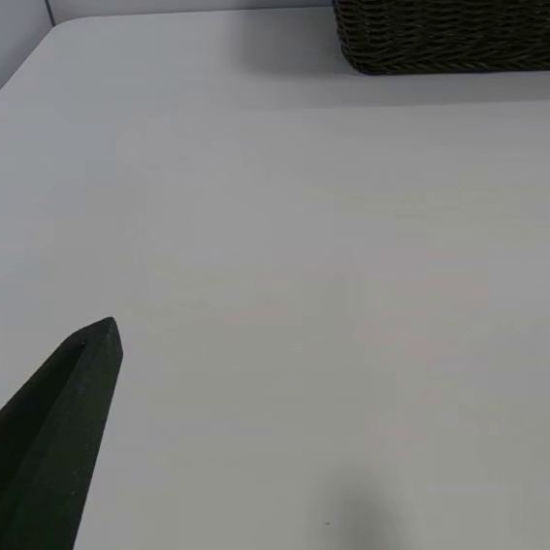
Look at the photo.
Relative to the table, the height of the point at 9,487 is 111 mm.
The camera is 176 mm above the table.
